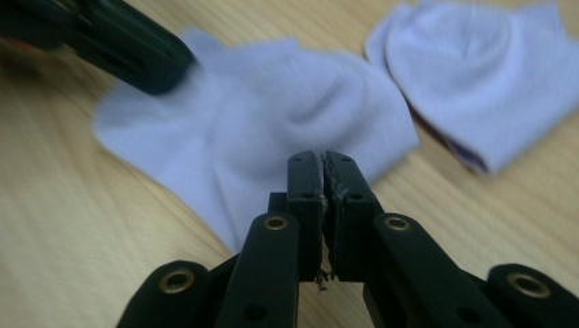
[request] From the camera, how far is the point at 486,38? (Unit: centimeters)
[reply] It's 14.2 centimetres away.
[request] Along the viewing direction, how far away is the point at 406,53? (Unit: centimeters)
[reply] Its depth is about 14.2 centimetres.
[request] What's the distance from my viewpoint to the point at 383,32? (Unit: centimeters)
[reply] Roughly 15.9 centimetres from the viewpoint.
[request] In terms of distance to the camera, which is greater: the point at 489,122 or the point at 567,123?
[reply] My answer is the point at 567,123.
[request] From the camera, how far is the point at 27,125? (Unit: centimeters)
[reply] 13.2 centimetres or so.
[request] What depth does the camera see the point at 131,78 at? (Unit: centimeters)
[reply] The depth is 12.1 centimetres.
[request] Length of the straight line joining the point at 567,123 and the point at 27,125? (Unit: centimeters)
[reply] About 25.6 centimetres apart.
